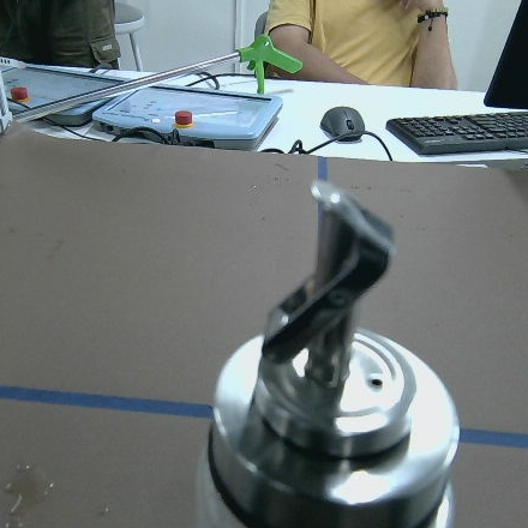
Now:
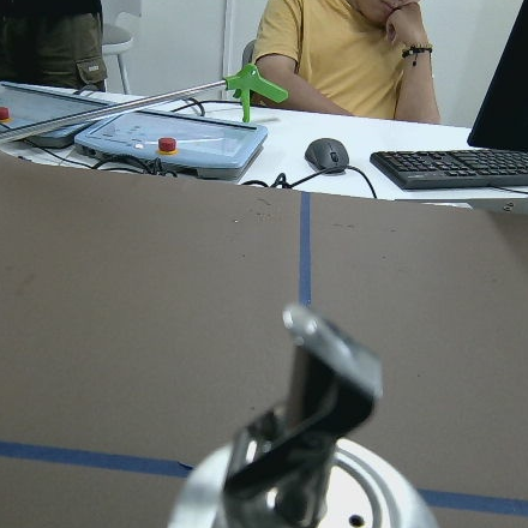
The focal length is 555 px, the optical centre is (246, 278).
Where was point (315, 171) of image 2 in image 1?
[330, 138]
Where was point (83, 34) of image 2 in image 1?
[95, 13]
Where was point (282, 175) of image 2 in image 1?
[298, 142]
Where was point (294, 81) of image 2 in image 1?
[308, 51]
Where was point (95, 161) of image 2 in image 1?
[113, 137]
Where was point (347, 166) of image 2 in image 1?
[363, 132]
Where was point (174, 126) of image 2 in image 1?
[190, 100]
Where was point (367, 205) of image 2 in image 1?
[384, 167]
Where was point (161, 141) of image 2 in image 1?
[177, 114]
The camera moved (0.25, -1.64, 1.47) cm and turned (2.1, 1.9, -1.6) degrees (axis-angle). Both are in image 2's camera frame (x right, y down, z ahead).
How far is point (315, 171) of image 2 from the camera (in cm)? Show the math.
Same point in image 1: (330, 138)
Lens distortion: small
Corrected for the turn = (330, 138) rotated by (-2.1, -1.9, 1.6) degrees = (314, 162)
Shift in y = 162 - 171 = -9 px, too small to triangulate
Depth by eye: about 97.5 cm
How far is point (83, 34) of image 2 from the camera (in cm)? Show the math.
Same point in image 1: (95, 13)
Lens distortion: small
Corrected for the turn = (95, 13) rotated by (-2.1, -1.9, 1.6) degrees = (85, 31)
Shift in y = 31 - 34 = -3 px, too small to triangulate
Depth by eye: about 151.3 cm
